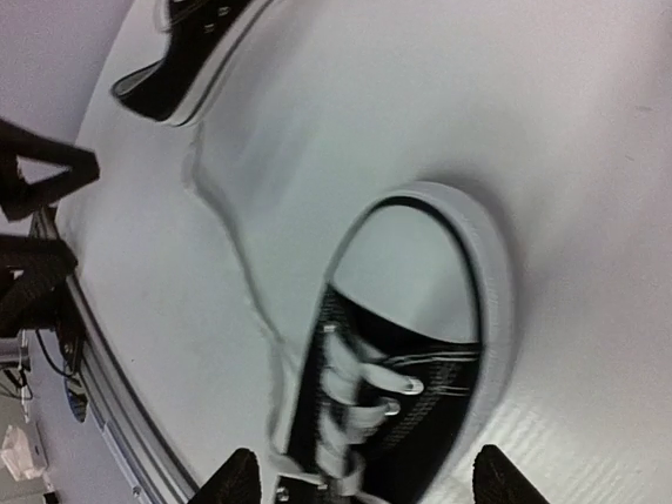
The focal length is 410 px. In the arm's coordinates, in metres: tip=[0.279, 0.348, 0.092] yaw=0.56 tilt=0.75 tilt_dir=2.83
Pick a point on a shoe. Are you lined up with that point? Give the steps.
Shoe: at (405, 371)
Spot straight below the gripper: (459, 403)
Error right in the picture ~ -0.020 m
Error up in the picture ~ 0.013 m
Picture right, in the arm's axes = (cos(yaw), sin(yaw)) = (cos(0.56), sin(0.56)) = (0.847, 0.531)
Picture up, in the arm's axes = (-sin(yaw), cos(yaw)) = (-0.531, 0.847)
Move = error right * picture right + error up * picture up = -0.020 * (0.847, 0.531) + 0.013 * (-0.531, 0.847) = (-0.024, 0.000) m
Target = tip + move = (0.279, 0.348) + (-0.024, 0.000) = (0.255, 0.348) m
Distance to move = sqrt((-0.024)**2 + 0.000**2) = 0.024 m
Lined up (within 0.02 m)? 0.024 >= 0.02, so no
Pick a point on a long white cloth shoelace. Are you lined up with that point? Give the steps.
Long white cloth shoelace: at (350, 369)
Spot straight below the gripper: (459, 403)
Error right in the picture ~ -0.042 m
Error up in the picture ~ 0.014 m
Picture right, in the arm's axes = (cos(yaw), sin(yaw)) = (cos(0.56), sin(0.56)) = (0.847, 0.531)
Picture up, in the arm's axes = (-sin(yaw), cos(yaw)) = (-0.531, 0.847)
Move = error right * picture right + error up * picture up = -0.042 * (0.847, 0.531) + 0.014 * (-0.531, 0.847) = (-0.043, -0.010) m
Target = tip + move = (0.279, 0.348) + (-0.043, -0.010) = (0.236, 0.338) m
Distance to move = sqrt((-0.043)**2 + (-0.010)**2) = 0.044 m
Lined up (within 0.02 m)? 0.044 >= 0.02, so no
